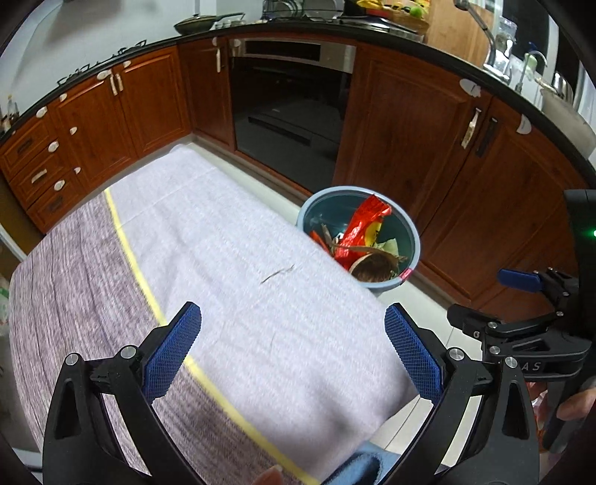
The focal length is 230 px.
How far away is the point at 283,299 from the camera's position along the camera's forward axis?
249 millimetres

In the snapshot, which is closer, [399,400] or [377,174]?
[399,400]

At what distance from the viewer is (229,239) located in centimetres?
29.6

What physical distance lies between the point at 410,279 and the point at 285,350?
2.538ft

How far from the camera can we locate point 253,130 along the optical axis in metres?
0.927

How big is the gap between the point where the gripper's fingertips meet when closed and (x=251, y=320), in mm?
120

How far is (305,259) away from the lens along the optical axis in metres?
0.283

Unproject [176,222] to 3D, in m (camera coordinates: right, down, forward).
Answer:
(-0.172, -0.030, 0.311)

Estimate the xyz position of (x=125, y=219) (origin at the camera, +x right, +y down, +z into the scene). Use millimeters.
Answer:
(-280, -39, 310)

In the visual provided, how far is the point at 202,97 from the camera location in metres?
1.007

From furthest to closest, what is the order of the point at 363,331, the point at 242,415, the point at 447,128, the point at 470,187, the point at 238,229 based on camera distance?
the point at 470,187, the point at 447,128, the point at 238,229, the point at 363,331, the point at 242,415

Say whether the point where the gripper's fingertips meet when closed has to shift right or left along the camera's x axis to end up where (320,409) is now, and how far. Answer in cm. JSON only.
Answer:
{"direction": "right", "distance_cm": 2.8}

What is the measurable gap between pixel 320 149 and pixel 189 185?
525 millimetres

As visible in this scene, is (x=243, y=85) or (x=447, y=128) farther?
(x=243, y=85)

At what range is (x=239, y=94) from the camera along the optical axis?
83.0 cm

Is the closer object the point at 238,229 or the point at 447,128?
the point at 238,229

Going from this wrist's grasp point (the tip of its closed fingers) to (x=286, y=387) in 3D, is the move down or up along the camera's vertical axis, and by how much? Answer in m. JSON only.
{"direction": "down", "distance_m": 0.106}

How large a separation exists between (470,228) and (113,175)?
1734 millimetres

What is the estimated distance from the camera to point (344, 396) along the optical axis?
0.609 ft

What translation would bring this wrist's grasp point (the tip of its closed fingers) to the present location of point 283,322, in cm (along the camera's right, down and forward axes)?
(-0.9, 5.0, 10.2)

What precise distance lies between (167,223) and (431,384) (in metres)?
0.352

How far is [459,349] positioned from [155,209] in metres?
0.400

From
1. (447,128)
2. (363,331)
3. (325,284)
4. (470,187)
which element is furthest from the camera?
(470,187)

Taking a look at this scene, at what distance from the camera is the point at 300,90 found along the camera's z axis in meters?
0.636

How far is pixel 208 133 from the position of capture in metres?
1.215

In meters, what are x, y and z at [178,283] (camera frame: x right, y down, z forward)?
(-0.137, 0.049, 0.251)

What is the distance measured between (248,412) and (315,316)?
4.90 inches
